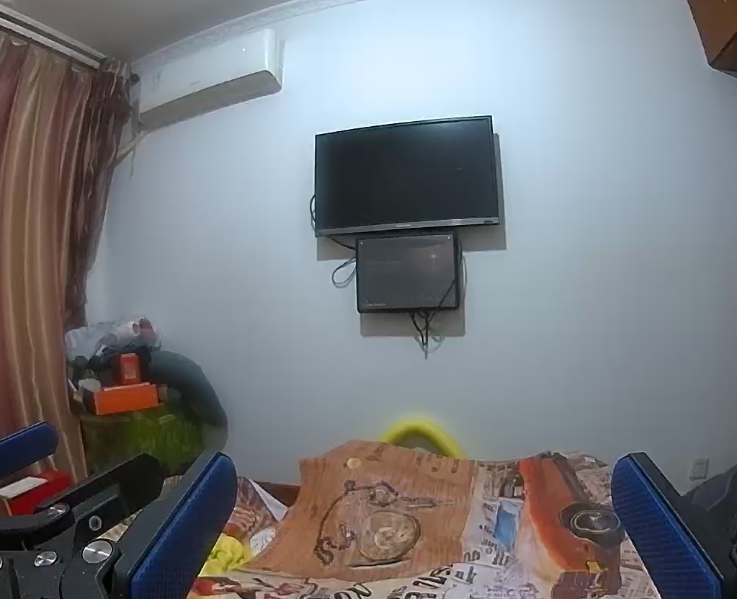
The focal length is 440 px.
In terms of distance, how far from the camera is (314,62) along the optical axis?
192.7 centimetres

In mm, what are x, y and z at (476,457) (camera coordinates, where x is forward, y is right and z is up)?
(1685, 431, -639)

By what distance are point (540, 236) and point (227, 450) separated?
170.7cm

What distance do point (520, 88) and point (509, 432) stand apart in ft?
4.711

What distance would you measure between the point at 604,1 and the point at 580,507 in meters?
2.132

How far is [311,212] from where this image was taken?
74.78 inches

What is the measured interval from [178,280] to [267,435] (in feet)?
2.892

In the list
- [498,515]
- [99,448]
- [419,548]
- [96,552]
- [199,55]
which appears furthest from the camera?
[199,55]

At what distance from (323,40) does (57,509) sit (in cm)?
226.3

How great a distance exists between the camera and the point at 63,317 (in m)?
1.858

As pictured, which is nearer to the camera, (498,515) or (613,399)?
(498,515)

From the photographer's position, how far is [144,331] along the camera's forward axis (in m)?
1.861

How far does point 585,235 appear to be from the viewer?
5.175ft

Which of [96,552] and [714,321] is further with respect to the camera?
[714,321]

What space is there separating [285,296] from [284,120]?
832 millimetres

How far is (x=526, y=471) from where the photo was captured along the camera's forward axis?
988 millimetres

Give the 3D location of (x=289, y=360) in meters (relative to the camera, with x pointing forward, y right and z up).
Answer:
(1.909, -0.348, -0.259)

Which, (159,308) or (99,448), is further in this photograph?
(159,308)

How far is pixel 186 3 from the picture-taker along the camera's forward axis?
5.958ft

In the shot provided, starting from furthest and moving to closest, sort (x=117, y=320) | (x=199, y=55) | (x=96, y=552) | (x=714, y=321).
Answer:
1. (x=117, y=320)
2. (x=199, y=55)
3. (x=714, y=321)
4. (x=96, y=552)

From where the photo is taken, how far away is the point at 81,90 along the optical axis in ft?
6.425

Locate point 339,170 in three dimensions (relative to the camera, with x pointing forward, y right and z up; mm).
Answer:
(1793, -126, 534)

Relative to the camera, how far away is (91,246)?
2.140 metres
